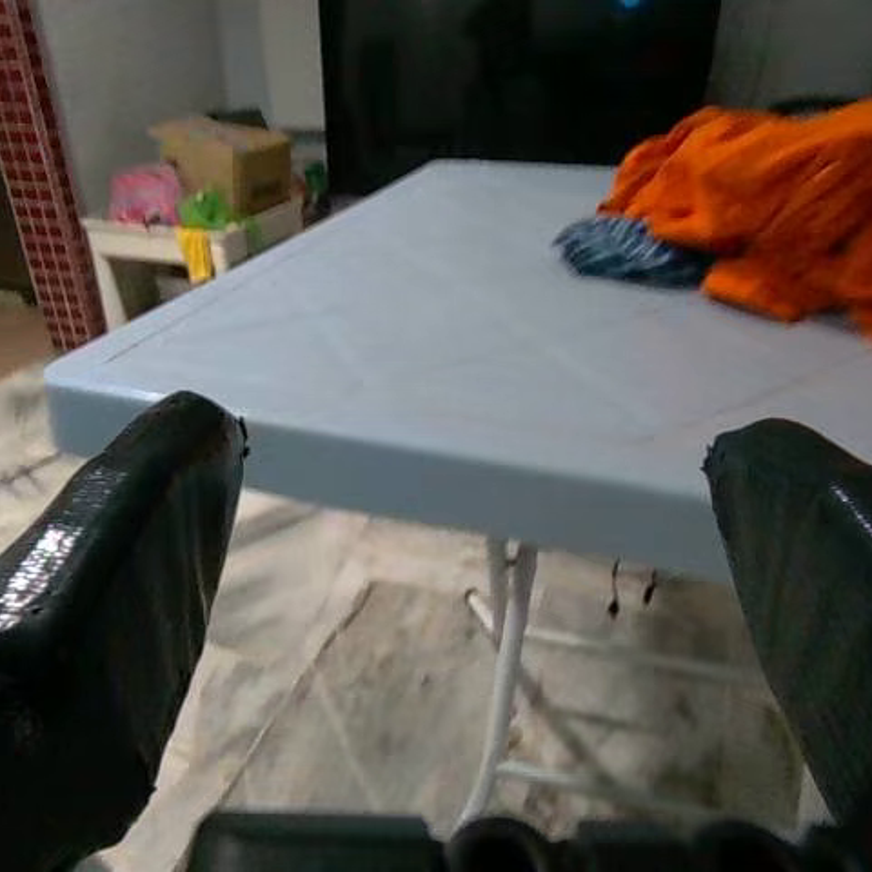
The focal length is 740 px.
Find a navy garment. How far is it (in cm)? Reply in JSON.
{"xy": [605, 246], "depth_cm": 50.4}
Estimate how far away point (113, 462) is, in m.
0.077
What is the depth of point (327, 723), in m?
1.080
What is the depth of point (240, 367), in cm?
36.0
